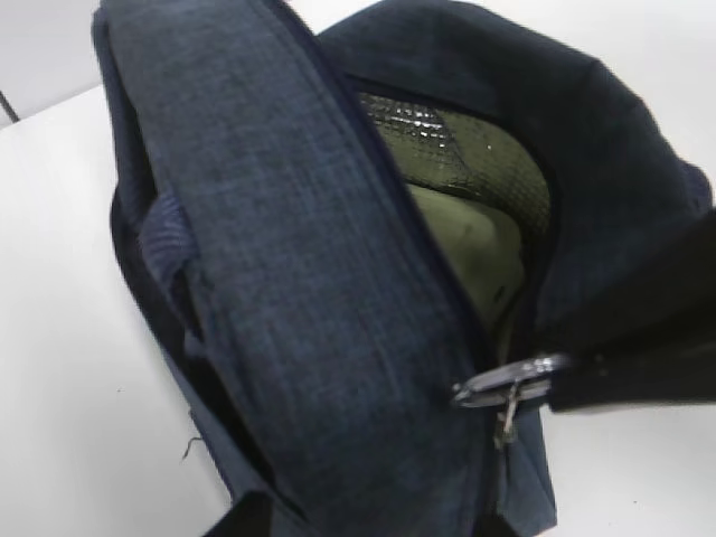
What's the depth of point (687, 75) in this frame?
The depth is 46.8 centimeters.
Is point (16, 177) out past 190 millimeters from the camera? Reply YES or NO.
YES.
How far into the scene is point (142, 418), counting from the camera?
31.9 centimeters.
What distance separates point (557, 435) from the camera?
Around 30.6 centimeters.
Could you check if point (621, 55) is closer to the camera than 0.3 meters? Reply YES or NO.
NO.
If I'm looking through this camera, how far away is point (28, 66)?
Looks like 44.8 centimeters.
